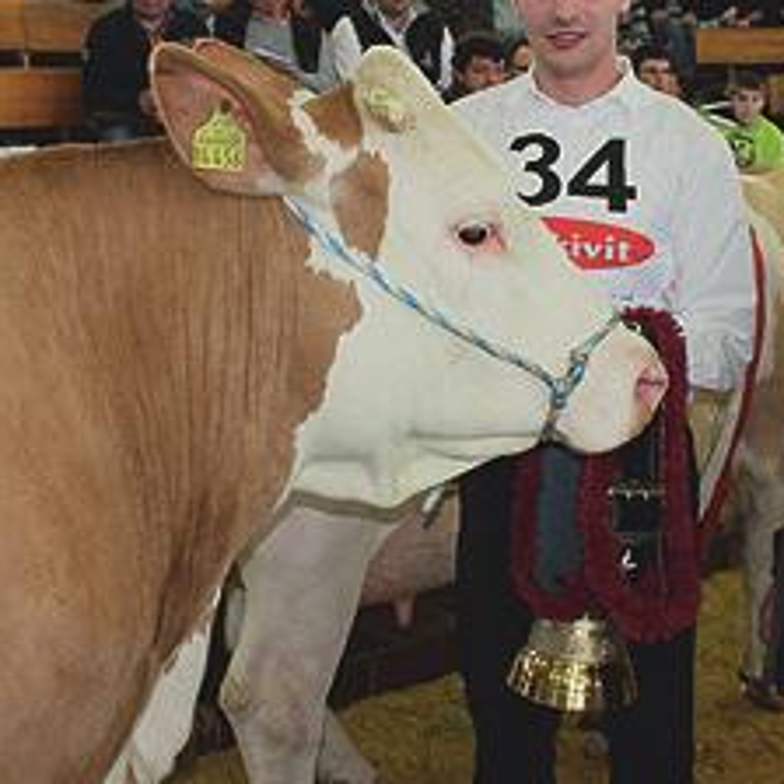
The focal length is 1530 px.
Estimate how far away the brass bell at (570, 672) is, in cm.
238.5
